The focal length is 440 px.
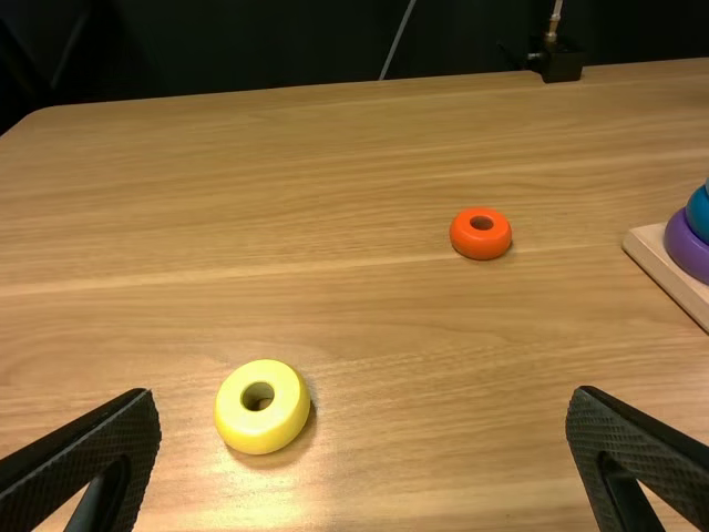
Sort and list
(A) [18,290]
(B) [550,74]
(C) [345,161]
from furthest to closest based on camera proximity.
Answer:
(B) [550,74], (C) [345,161], (A) [18,290]

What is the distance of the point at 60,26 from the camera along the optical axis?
562 mm

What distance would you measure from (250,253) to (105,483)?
0.269 meters

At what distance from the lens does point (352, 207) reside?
1.197 ft

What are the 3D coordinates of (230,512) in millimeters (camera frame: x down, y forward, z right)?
(113, 195, -58)

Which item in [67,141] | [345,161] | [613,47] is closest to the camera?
[345,161]

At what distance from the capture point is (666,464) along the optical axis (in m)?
0.061

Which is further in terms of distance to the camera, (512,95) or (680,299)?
(512,95)

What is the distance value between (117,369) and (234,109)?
374mm

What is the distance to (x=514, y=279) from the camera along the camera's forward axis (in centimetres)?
29.3

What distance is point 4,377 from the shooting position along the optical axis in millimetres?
257

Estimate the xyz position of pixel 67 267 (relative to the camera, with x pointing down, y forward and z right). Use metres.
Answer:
(0.003, 0.329, -0.223)

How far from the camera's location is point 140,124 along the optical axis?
0.513 m

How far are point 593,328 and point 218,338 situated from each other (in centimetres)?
22.9

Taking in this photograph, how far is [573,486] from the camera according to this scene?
195mm

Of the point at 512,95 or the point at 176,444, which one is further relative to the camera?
the point at 512,95

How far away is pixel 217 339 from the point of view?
0.884 ft

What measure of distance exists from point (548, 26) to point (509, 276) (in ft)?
1.424

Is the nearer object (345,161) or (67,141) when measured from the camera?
(345,161)

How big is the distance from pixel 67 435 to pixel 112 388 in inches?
8.25

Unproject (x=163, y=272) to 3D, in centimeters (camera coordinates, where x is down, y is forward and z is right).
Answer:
(0.6, 31.8, -14.4)

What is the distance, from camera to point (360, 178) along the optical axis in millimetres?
397

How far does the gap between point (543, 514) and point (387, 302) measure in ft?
0.470
